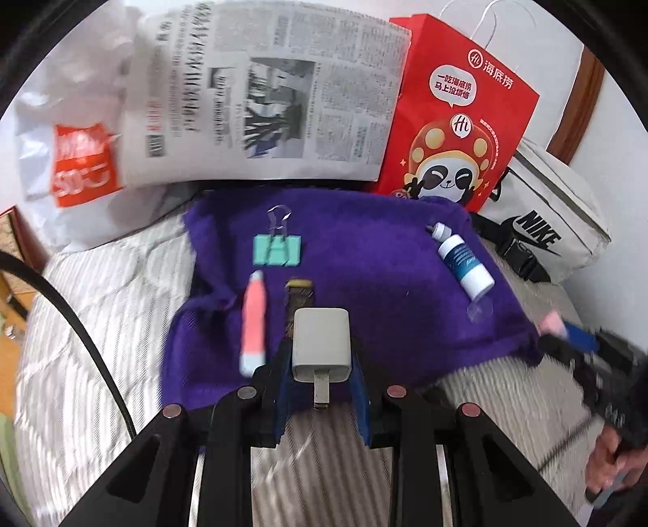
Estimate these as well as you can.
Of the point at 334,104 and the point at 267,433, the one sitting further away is the point at 334,104.
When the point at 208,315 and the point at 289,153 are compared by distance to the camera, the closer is the point at 208,315.
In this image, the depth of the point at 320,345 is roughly 10cm.
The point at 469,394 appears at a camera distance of 18cm.
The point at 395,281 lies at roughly 25cm from the camera.
